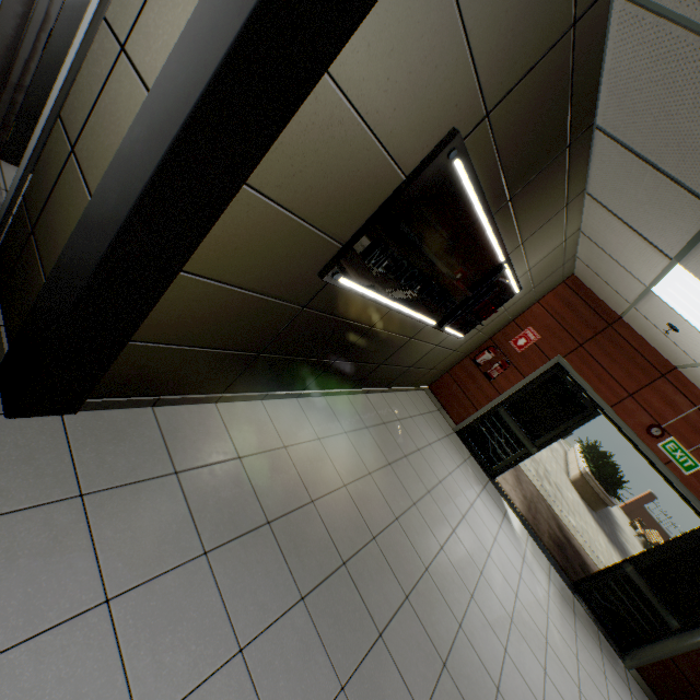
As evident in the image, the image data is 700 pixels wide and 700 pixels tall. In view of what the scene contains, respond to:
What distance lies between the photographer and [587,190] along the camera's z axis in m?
3.26

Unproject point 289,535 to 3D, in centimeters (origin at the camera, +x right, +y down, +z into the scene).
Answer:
(-42, 130, 245)

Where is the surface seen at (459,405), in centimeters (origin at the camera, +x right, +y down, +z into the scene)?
(209, 105, 667)

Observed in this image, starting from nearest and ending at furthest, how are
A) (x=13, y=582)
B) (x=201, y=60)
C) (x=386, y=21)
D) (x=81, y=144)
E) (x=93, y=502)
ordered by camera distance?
(x=201, y=60) → (x=386, y=21) → (x=13, y=582) → (x=81, y=144) → (x=93, y=502)

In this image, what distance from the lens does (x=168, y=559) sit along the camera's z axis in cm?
182

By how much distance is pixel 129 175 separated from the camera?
1.27 metres

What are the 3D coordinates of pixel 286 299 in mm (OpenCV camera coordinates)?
(-402, -319, 2197)

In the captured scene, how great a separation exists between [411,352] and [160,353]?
322 centimetres

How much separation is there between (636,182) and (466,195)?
1.40 metres

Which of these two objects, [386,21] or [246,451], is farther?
[246,451]

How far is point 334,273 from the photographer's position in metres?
2.15

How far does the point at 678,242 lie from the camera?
106 inches

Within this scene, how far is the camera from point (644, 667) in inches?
199

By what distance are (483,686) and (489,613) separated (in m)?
0.81

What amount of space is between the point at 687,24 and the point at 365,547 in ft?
11.8

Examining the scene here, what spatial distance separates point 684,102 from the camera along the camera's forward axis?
5.72ft

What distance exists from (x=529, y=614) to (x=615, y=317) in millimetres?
4423

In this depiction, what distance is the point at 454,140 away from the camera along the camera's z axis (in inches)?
70.6

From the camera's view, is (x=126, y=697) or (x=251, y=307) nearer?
(x=126, y=697)

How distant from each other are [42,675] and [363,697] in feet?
5.54

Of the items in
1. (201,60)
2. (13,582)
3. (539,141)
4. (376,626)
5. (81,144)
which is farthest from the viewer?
(376,626)

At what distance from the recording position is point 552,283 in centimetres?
573

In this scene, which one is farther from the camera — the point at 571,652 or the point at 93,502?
the point at 571,652
